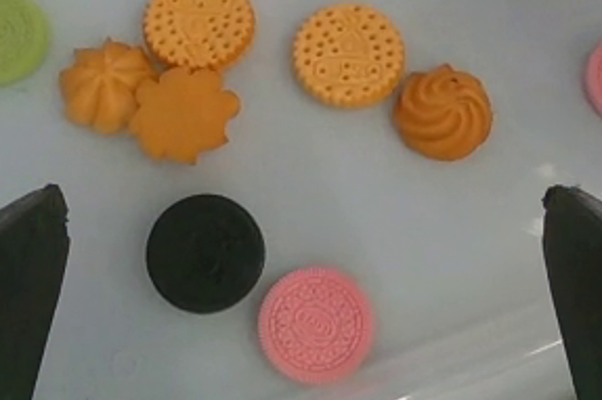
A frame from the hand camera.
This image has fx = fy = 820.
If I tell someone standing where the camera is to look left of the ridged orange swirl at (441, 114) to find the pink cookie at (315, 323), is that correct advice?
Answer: yes
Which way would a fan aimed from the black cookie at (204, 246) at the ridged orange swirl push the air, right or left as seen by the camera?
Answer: right
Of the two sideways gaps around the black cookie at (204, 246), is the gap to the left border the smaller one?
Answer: yes
